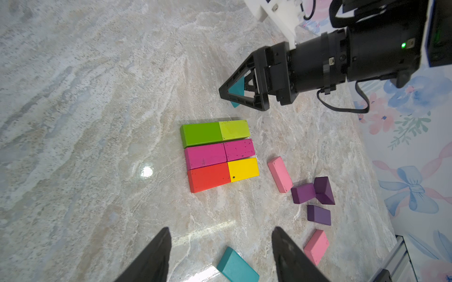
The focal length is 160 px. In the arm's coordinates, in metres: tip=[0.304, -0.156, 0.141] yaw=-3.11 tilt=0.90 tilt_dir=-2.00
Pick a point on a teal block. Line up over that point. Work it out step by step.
Teal block: pixel (233, 266)
Going straight down, the gripper lands at: (173, 214)
Offset right in the picture ≈ 0.082 m
Offset up in the picture ≈ -0.064 m
Picture right, in the arm's axes = (cos(yaw), sin(yaw)) = (cos(-3.11), sin(-3.11)) = (-1.000, -0.032)
Picture up, in the arm's axes = (-sin(yaw), cos(yaw)) = (0.032, -1.000)
Move = offset right × picture right + offset up × picture up = 0.082 × (-1.000, -0.032) + (-0.064) × (0.032, -1.000) = (-0.084, 0.061) m
Goal = tip + move = (0.304, -0.156) + (-0.084, 0.061) = (0.220, -0.095) m
Distance to move = √((-0.084)² + 0.061²) = 0.104 m
Lined up to begin with (within 0.02 m)? 0.104 ≥ 0.02, so no
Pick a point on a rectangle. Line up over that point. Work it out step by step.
Rectangle: pixel (207, 155)
Going straight down, the gripper lands at: (173, 214)
Offset right in the picture ≈ 0.039 m
Offset up in the picture ≈ 0.075 m
Picture right, in the arm's axes = (cos(yaw), sin(yaw)) = (cos(-3.11), sin(-3.11)) = (-1.000, -0.032)
Picture up, in the arm's axes = (-sin(yaw), cos(yaw)) = (0.032, -1.000)
Move = offset right × picture right + offset up × picture up = 0.039 × (-1.000, -0.032) + 0.075 × (0.032, -1.000) = (-0.037, -0.076) m
Goal = tip + move = (0.304, -0.156) + (-0.037, -0.076) = (0.267, -0.232) m
Distance to move = √((-0.037)² + (-0.076)²) = 0.085 m
Lined up to begin with (within 0.02 m)? 0.085 ≥ 0.02, so no
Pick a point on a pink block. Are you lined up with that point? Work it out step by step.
Pink block: pixel (317, 245)
Going straight down, the gripper lands at: (173, 214)
Offset right in the picture ≈ 0.278 m
Offset up in the picture ≈ -0.064 m
Picture right, in the arm's axes = (cos(yaw), sin(yaw)) = (cos(-3.11), sin(-3.11)) = (-1.000, -0.032)
Picture up, in the arm's axes = (-sin(yaw), cos(yaw)) = (0.032, -1.000)
Move = offset right × picture right + offset up × picture up = 0.278 × (-1.000, -0.032) + (-0.064) × (0.032, -1.000) = (-0.280, 0.055) m
Goal = tip + move = (0.304, -0.156) + (-0.280, 0.055) = (0.024, -0.101) m
Distance to move = √((-0.280)² + 0.055²) = 0.285 m
Lined up (within 0.02 m)? 0.285 ≥ 0.02, so no
